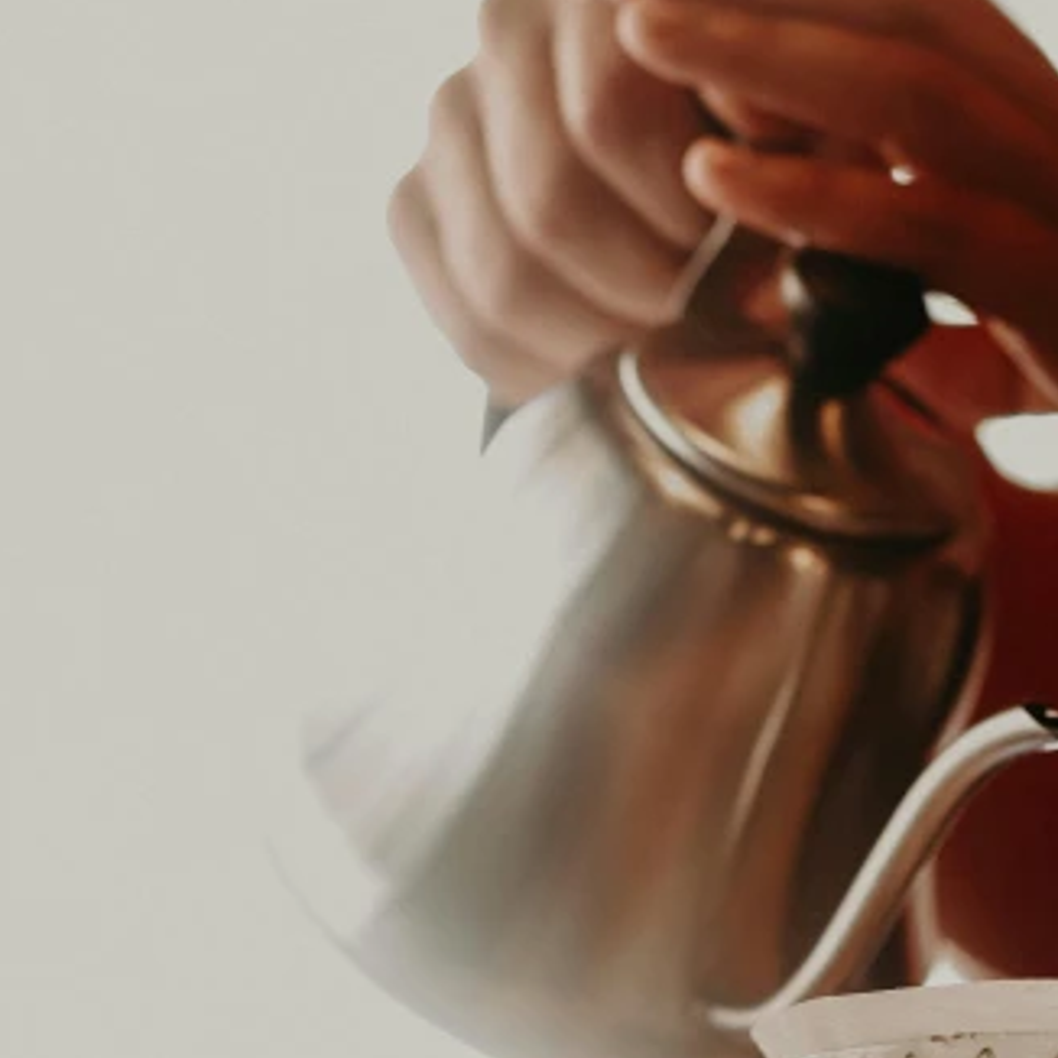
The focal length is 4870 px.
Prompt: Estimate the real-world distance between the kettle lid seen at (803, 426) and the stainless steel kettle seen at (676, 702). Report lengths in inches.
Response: 2.2

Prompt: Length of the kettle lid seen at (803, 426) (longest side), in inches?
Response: 2.8

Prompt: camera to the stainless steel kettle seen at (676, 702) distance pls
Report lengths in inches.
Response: 35.8

